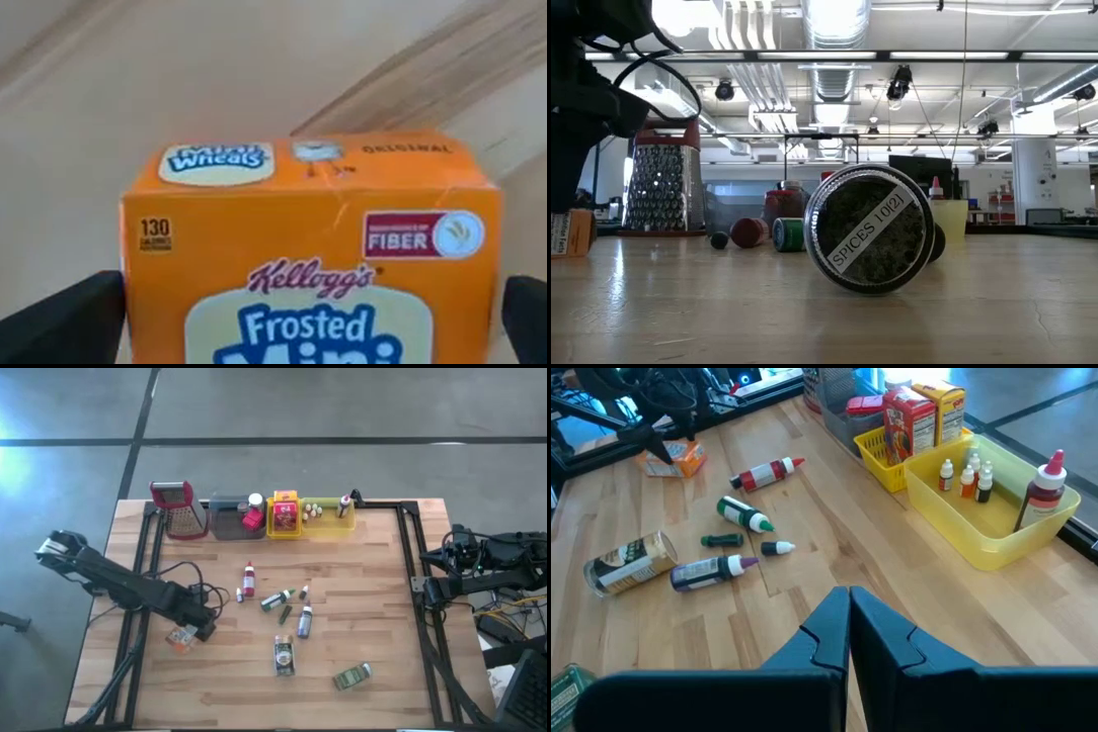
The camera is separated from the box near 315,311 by 0.10 m.
